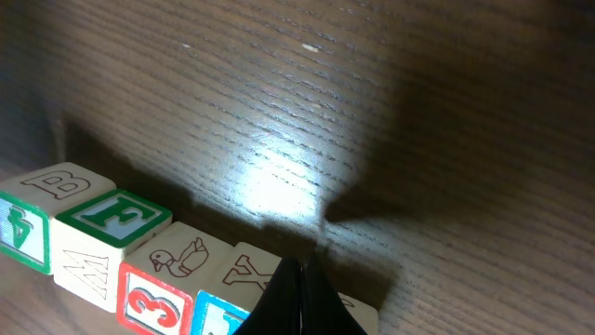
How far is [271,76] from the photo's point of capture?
0.319ft

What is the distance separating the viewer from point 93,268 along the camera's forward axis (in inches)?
4.12

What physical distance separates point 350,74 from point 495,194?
57mm

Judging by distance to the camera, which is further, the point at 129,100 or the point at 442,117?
the point at 129,100

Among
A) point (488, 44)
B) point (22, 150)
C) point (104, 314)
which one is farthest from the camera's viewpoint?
point (104, 314)

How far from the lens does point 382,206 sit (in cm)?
10.0

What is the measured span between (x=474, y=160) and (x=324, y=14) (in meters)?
0.061

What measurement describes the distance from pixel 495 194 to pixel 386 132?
37 millimetres

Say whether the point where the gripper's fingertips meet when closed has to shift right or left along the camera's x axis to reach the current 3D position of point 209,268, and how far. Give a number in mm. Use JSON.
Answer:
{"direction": "left", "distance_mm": 30}

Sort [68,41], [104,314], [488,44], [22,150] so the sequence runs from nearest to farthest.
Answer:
[488,44] < [68,41] < [22,150] < [104,314]

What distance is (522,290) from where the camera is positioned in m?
0.096

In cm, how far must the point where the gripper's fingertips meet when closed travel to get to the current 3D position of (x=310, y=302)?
3.0

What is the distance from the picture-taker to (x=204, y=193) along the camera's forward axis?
0.118 m

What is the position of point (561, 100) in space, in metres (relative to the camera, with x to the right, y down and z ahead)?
(0.070, -0.017, 0.079)

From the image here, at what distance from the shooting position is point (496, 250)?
9.4cm

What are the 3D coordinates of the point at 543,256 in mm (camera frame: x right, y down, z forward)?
(76, 28, 91)

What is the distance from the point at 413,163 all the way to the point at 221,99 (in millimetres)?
67

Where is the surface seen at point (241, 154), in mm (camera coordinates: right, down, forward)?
(-19, -4, 108)

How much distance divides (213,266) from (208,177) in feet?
0.107

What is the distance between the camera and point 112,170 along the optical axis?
0.127 metres

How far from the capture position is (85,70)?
0.115m

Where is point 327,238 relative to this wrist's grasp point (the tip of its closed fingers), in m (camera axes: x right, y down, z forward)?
(0.012, -0.009, 0.014)

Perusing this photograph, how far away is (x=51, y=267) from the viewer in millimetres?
110

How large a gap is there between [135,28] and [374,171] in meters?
0.096

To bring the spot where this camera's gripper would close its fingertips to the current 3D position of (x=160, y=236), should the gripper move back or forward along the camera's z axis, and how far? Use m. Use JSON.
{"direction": "forward", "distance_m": 0.020}

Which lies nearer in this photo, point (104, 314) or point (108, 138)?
point (108, 138)

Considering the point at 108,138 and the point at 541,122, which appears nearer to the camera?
the point at 541,122
